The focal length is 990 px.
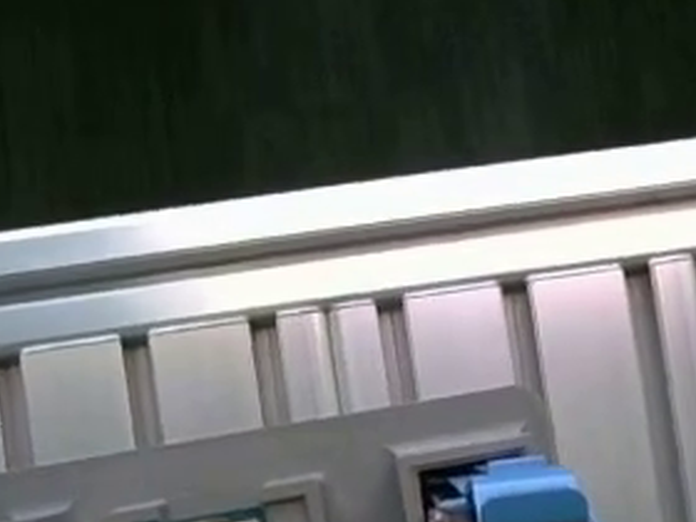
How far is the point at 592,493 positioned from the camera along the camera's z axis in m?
0.296

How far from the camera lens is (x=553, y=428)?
300mm

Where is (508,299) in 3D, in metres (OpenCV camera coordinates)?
(0.051, 0.012, 0.311)

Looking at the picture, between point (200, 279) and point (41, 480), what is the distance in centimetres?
7.7

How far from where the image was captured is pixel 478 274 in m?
0.309

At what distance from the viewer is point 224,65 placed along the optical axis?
1.155 meters

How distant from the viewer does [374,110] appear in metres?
1.133

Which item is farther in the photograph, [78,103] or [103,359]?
[78,103]

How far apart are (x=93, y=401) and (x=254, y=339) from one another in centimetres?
5.2

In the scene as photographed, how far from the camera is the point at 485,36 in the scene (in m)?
1.144

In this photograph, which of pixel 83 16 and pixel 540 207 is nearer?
pixel 540 207

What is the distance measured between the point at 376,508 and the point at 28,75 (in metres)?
0.983

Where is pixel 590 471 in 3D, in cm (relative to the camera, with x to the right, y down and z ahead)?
(7.6, 6.5, 29.7)

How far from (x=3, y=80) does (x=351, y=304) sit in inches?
37.65

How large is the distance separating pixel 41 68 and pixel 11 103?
0.165 ft

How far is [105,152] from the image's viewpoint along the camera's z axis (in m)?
1.143

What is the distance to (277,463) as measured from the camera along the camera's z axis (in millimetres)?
295

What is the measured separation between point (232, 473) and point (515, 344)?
9.6 cm

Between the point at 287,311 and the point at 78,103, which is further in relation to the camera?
the point at 78,103

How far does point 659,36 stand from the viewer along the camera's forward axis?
3.716 ft

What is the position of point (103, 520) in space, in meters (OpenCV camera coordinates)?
(-0.070, 0.075, 0.287)
